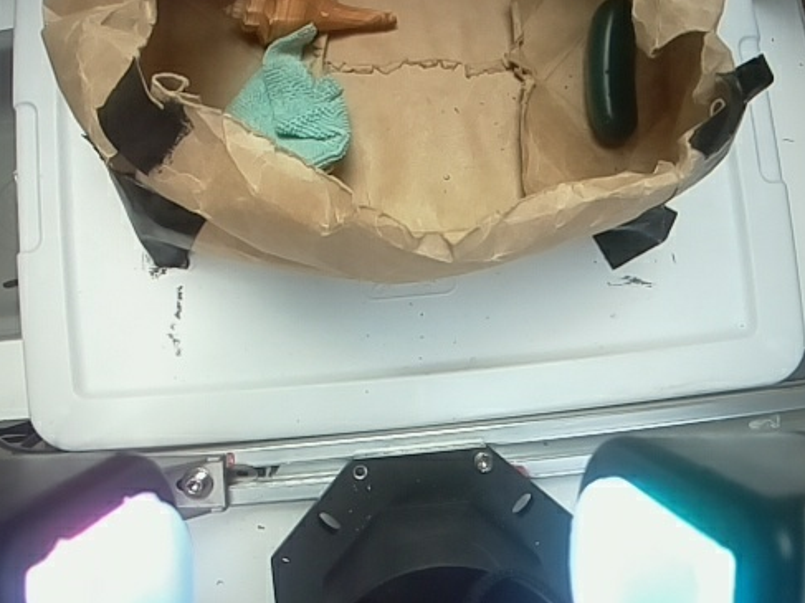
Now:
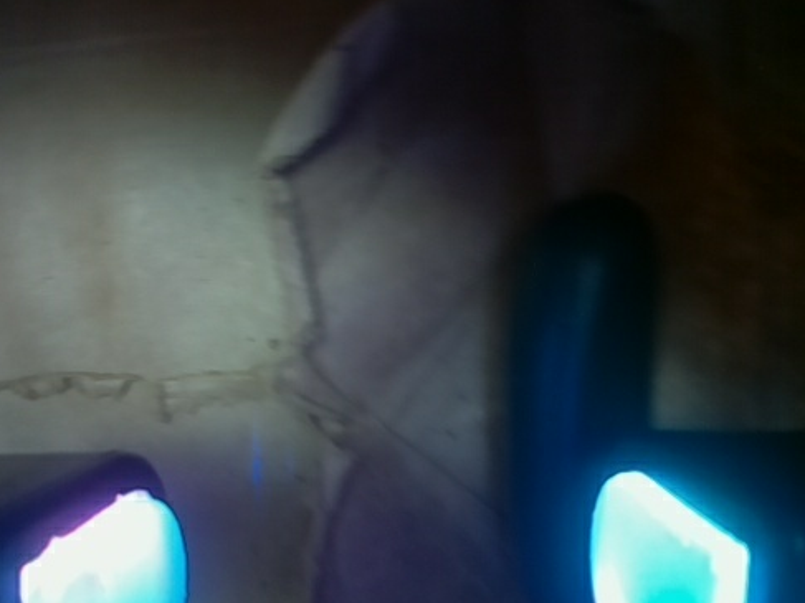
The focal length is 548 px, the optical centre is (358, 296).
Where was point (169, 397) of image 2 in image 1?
[469, 68]
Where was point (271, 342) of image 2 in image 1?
[504, 52]
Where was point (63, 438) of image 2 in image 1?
[434, 79]
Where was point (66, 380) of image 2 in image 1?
[436, 61]
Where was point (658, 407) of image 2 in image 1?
[638, 74]
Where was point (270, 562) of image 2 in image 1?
[501, 123]
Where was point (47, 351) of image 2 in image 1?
[430, 51]
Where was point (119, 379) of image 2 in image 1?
[453, 61]
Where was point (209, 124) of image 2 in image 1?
out of view
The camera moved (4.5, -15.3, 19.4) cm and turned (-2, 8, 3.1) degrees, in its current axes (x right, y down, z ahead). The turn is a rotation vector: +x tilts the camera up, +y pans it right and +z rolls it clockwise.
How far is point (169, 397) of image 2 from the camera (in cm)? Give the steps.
Match in image 1: (469, 68)
Lens distortion: small
Without the rotation = (469, 68) rotated by (2, -8, -3.1) degrees = (379, 46)
Shift in y = 46 - 397 = -351 px
Pixels from centre = 46 - 296 = -250 px
Depth = (focal length * move down - pixels from centre * move ahead) / shift = (548 * (-15.3) - (-250) * 19.4) / (-351) = (-8384.4 - (-4850)) / (-351) = -3534.4 / (-351) = 10.1 cm
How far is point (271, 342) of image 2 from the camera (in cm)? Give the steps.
Match in image 1: (504, 52)
Lens distortion: small
Without the rotation = (504, 52) rotated by (2, -8, -3.1) degrees = (413, 30)
Shift in y = 30 - 342 = -312 px
Pixels from centre = 30 - 296 = -266 px
Depth = (focal length * move down - pixels from centre * move ahead) / shift = (548 * (-15.3) - (-266) * 19.4) / (-312) = (-8384.4 - (-5160.4)) / (-312) = -3224 / (-312) = 10.3 cm
